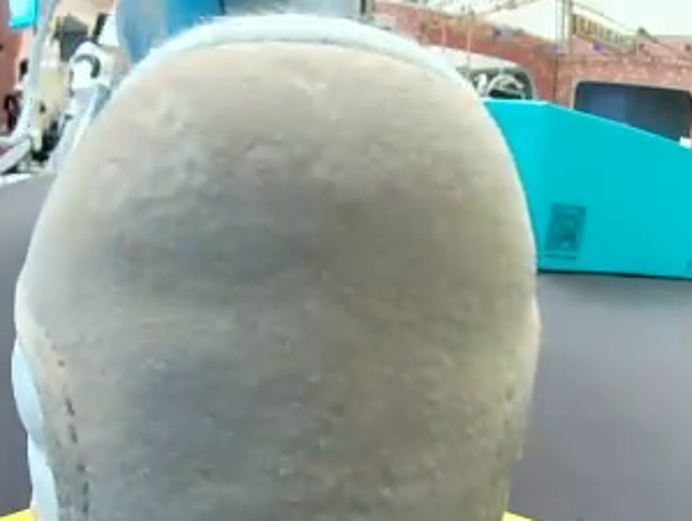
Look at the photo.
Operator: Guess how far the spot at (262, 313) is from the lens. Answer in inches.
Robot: It's 1.9in away.
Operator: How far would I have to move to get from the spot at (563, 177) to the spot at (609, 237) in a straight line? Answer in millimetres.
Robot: It's about 82mm.
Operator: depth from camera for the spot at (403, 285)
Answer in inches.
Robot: The spot at (403, 285) sits about 2.0in away.
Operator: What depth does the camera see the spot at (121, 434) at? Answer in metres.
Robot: Roughly 0.046m.
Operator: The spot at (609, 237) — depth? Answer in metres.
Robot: I'd say 0.408m.
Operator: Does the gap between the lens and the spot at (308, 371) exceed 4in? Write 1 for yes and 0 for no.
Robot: 0
